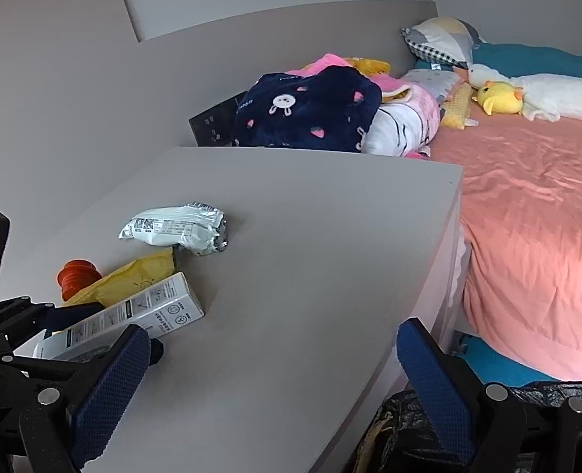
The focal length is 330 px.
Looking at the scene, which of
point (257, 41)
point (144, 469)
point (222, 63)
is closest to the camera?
point (144, 469)

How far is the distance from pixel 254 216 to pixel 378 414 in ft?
0.686

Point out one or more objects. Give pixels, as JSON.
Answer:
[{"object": "pink sheet", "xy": [566, 225]}]

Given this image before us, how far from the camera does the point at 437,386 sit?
0.081 metres

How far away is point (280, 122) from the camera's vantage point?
547 mm

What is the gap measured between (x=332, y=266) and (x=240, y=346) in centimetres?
8.7

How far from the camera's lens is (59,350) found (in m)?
0.184

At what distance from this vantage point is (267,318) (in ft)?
0.695

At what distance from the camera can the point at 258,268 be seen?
25.3 cm

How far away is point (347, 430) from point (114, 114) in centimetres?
54.5

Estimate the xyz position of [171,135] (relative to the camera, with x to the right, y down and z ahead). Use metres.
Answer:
(-0.222, -0.190, 0.564)

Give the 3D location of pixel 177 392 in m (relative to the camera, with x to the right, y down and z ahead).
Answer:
(-0.069, 0.096, 0.176)

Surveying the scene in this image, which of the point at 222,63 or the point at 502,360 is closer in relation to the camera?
the point at 222,63

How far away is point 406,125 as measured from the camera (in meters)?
0.710

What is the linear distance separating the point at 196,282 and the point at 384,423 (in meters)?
0.187

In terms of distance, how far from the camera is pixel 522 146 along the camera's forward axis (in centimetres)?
83.2

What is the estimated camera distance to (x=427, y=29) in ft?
4.501

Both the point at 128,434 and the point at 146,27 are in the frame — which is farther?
the point at 146,27
